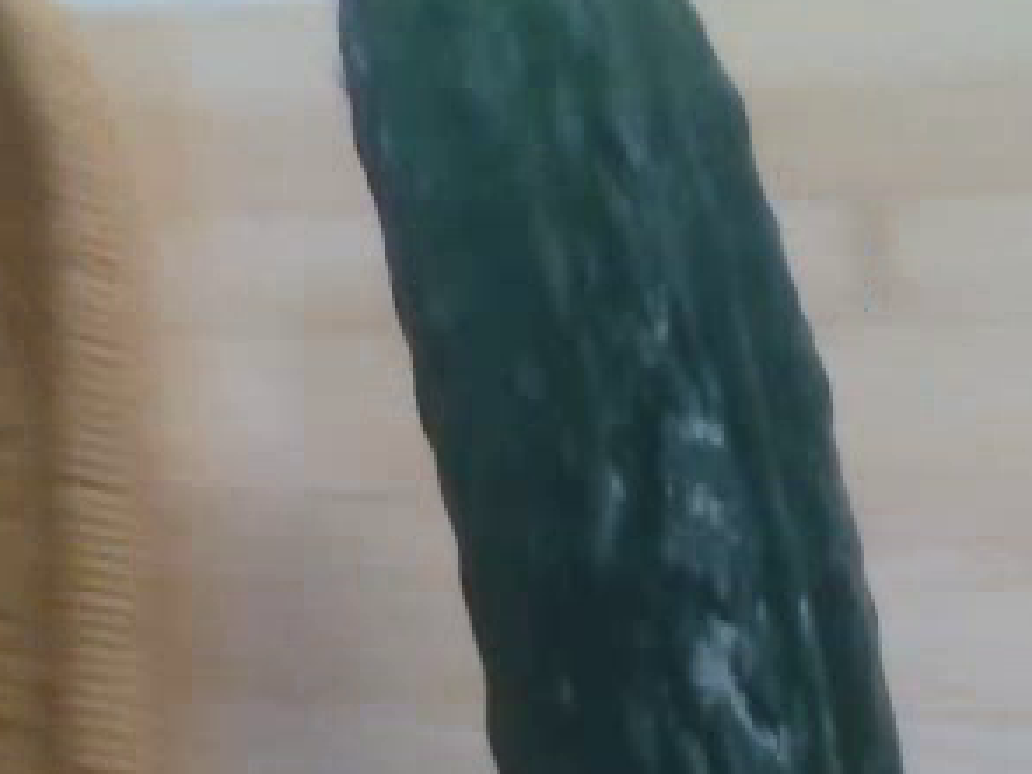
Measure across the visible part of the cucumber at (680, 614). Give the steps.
Physical size: about 3.0 cm
Endpoints: (485, 658), (861, 574)
Size in the image = sqrt((861 - 485)^2 + (658 - 574)^2) = 385 px
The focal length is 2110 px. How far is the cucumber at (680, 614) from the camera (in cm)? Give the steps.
Distance = focal length * physical size / size in the image = 2110 * 3.0 / 385 = 16.4 cm
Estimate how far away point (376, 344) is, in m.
0.39
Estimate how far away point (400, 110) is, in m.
0.16
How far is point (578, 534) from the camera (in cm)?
15.6
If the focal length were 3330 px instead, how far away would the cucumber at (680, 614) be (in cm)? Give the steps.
Distance = focal length * physical size / size in the image = 3330 * 3.0 / 385 = 25.9 cm
